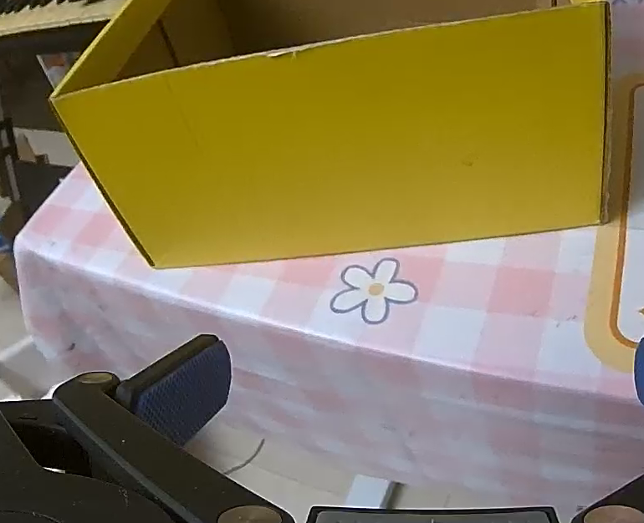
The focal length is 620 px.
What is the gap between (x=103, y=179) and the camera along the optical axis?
29.7 cm

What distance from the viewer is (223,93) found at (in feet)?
0.844

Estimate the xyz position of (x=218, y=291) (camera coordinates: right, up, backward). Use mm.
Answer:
(-54, -16, -326)

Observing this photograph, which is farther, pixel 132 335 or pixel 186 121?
pixel 132 335

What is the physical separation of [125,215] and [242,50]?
21.3 cm

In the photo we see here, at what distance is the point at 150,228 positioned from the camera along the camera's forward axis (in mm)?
324

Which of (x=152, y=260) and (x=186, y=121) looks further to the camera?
(x=152, y=260)

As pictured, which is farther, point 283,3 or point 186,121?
point 283,3

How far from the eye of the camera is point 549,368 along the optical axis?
243mm

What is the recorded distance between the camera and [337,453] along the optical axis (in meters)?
0.400

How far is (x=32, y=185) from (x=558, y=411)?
1.314m

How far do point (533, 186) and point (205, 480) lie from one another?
23.0 cm

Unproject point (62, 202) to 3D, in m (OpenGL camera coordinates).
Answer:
(-0.190, 0.038, -0.426)

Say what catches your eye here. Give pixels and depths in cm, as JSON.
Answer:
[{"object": "empty yellow box", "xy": [350, 130], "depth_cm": 26.1}]

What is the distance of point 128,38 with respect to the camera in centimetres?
32.1

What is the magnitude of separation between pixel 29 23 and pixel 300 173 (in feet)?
2.114

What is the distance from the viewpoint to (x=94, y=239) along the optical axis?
1.264ft

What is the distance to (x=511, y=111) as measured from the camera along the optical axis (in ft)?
0.780
